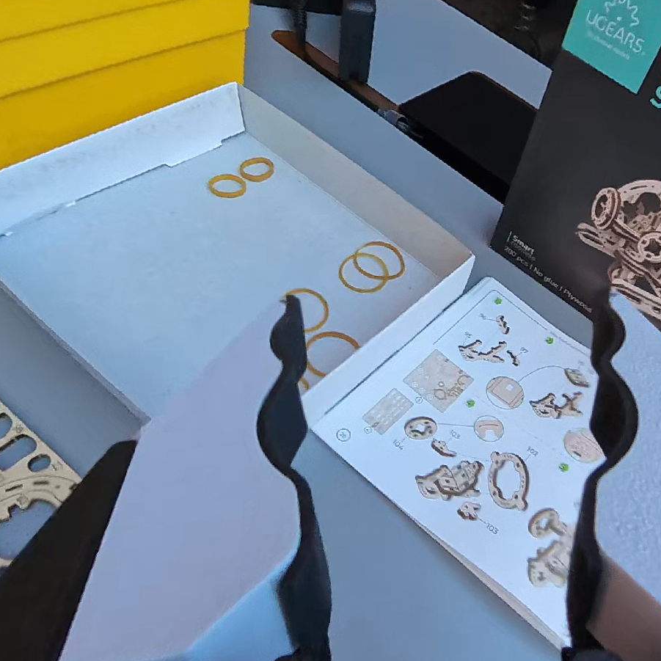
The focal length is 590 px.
> So how far away from us is point (462, 84) in this picture, in meters? Round it. Reply in plain English.
It's roughly 0.46 meters from the lens.
> Checking: how far is point (396, 656) from point (462, 84), in meters? Round it. Reply in plain English.
Somewhere around 0.41 meters.
> is point (164, 638) further away than 0.1 meters from cam
No
> How far into the scene is point (454, 483), counting from the camera, in meters? Round it. Reply in plain English.
Somewhere near 0.26 meters.
> What's the camera depth reading for point (318, 412), in meters? Round it. Reply in plain English.
0.28 meters from the camera.
> Find the distance between point (210, 100) and the camera. Report lengths in meters. Round it. Reply in plain English.
0.37 meters or so.
> Out of point (396, 656) and point (66, 309), which is closer in? Reply in plain English.
That's point (396, 656).
